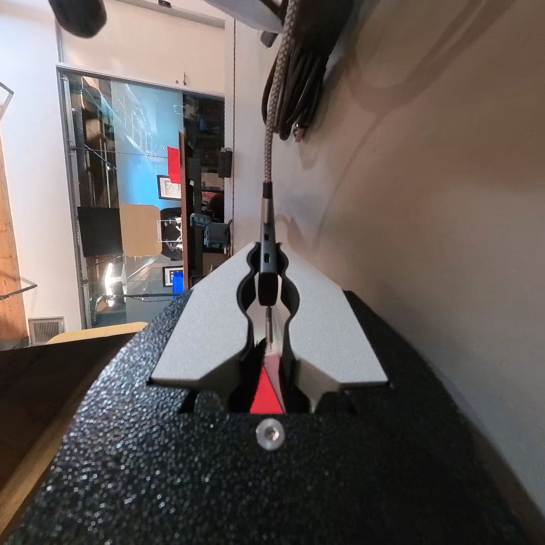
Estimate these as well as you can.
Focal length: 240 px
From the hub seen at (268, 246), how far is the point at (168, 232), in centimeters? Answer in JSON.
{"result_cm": 216.5}
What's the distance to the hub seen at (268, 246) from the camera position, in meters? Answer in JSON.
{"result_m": 0.125}
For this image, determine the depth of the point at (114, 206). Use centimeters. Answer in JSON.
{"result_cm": 346.5}
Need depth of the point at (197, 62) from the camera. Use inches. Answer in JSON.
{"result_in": 134.2}
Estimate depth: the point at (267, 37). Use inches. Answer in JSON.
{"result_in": 8.4}
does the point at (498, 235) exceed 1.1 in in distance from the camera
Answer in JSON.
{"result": true}
